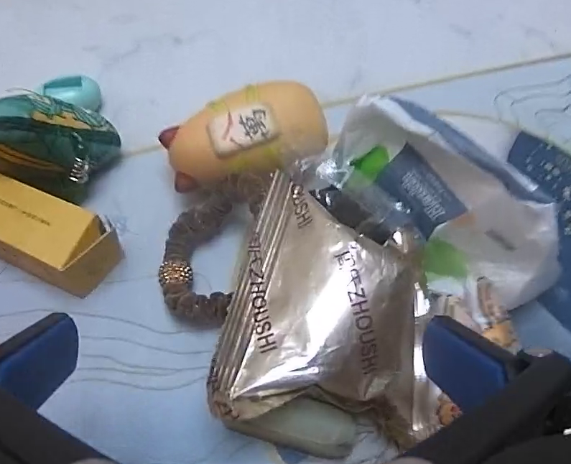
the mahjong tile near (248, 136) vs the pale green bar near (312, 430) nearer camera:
the pale green bar
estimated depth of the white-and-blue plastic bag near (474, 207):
203mm
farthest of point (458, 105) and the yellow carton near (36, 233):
point (458, 105)
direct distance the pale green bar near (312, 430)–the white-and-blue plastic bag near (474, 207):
105mm
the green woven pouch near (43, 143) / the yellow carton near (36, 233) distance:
42mm
